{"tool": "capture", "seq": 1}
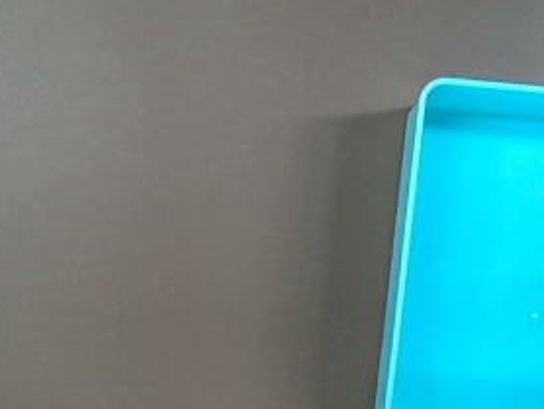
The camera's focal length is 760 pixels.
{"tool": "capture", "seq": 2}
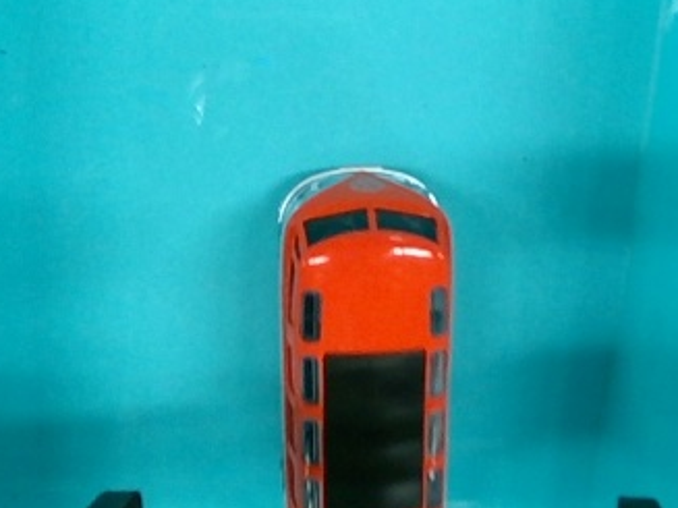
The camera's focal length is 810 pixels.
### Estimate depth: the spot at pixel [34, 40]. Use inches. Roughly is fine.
9 in.

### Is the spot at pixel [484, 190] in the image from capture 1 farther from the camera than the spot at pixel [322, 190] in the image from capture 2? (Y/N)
Y.

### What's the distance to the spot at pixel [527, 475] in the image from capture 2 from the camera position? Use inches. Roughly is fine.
11 in.

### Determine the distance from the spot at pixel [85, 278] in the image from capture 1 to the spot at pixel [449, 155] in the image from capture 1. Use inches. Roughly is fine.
11 in.

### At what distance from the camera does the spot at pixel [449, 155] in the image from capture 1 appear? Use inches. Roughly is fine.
22 in.

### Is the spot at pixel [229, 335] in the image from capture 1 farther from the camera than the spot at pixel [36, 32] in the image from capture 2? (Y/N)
Y.

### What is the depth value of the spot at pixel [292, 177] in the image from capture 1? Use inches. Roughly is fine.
22 in.

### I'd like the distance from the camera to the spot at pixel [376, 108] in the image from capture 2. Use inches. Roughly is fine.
10 in.

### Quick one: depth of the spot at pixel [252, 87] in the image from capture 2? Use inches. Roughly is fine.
10 in.

